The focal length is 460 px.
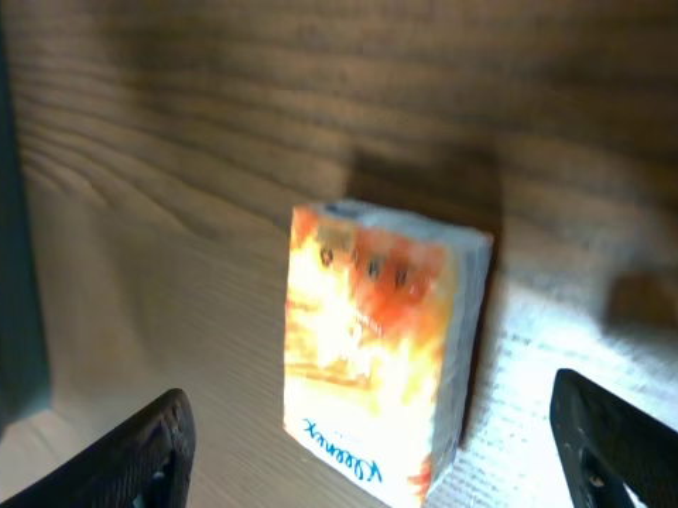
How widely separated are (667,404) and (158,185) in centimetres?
20.8

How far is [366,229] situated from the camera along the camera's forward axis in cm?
11.3

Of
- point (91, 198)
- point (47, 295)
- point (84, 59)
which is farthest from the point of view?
point (47, 295)

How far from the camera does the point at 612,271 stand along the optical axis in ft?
0.34

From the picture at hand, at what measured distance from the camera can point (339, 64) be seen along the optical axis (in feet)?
0.46

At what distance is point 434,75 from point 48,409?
0.41 meters

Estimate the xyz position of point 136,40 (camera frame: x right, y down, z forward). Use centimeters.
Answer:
(-9.0, -9.5, 20.6)

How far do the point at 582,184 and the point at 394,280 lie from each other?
0.05 meters

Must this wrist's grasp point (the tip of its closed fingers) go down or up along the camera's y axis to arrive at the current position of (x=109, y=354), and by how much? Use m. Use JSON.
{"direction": "down", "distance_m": 0.028}

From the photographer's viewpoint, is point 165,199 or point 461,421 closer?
point 461,421

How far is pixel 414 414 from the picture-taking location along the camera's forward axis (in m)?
0.11

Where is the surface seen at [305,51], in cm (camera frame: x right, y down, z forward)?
(-1.1, -6.5, 14.8)

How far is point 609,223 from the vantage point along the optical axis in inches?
4.01

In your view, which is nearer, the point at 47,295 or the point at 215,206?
the point at 215,206

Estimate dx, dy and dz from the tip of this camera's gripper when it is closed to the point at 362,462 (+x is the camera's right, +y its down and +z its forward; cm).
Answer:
(0.2, 2.0, 2.5)

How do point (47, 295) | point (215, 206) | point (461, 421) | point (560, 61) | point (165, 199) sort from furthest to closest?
point (47, 295) → point (165, 199) → point (215, 206) → point (461, 421) → point (560, 61)

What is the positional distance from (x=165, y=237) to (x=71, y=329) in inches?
6.00

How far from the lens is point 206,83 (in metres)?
0.18

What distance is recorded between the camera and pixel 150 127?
212mm

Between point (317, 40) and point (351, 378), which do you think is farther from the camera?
point (317, 40)

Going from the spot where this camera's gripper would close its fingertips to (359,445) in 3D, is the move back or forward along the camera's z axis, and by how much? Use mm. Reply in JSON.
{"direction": "forward", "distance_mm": 25}

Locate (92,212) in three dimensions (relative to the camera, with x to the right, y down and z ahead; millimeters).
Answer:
(-140, -24, 265)

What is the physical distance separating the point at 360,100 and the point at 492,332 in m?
0.08

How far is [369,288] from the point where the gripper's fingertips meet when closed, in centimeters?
3.0

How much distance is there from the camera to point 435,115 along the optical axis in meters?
0.12

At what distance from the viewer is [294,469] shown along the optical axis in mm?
193

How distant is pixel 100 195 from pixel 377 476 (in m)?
0.22
